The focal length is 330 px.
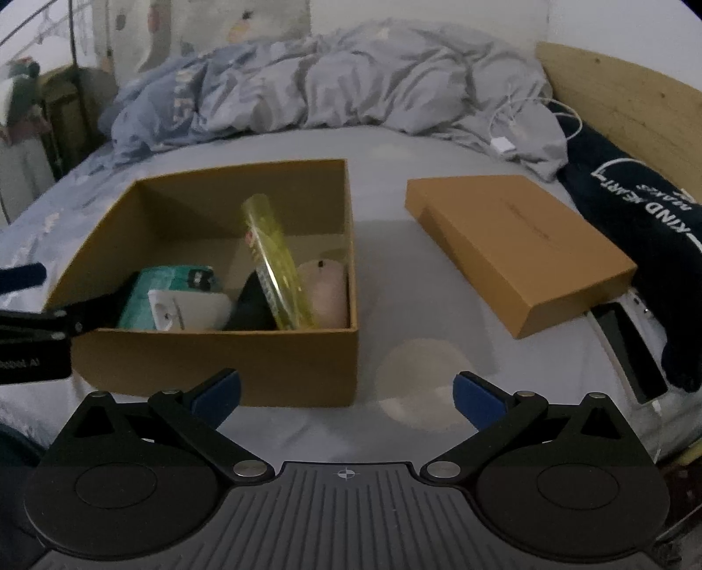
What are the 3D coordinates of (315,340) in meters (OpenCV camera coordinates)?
(-0.022, 0.030, 0.207)

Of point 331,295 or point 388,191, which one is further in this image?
point 388,191

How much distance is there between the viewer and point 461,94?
0.77m

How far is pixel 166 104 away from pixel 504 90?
1034 mm

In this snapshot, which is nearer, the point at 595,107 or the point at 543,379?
the point at 543,379

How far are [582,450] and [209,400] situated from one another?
0.11 m

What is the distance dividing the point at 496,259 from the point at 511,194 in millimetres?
200

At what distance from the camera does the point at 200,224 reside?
42.2 centimetres

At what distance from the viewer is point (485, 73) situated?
2.696 feet

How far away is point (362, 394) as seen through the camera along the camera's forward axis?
0.29 meters

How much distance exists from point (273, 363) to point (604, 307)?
1.371ft

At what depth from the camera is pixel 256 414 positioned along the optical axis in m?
0.27

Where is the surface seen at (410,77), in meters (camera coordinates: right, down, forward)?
(0.178, -0.627, 0.798)

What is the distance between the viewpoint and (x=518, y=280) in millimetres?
317

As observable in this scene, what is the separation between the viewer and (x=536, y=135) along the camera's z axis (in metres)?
0.70

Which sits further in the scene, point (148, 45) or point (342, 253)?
point (148, 45)

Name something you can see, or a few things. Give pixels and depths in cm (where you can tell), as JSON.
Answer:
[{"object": "white plug adapter", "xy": [189, 309], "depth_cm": 24.6}, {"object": "charger cable", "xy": [505, 145]}, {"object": "box lid", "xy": [518, 246], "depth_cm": 36.3}, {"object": "dark pillow", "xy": [636, 206]}, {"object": "open cardboard box", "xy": [220, 360]}, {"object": "phone", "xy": [632, 351]}]

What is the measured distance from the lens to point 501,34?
96.1cm
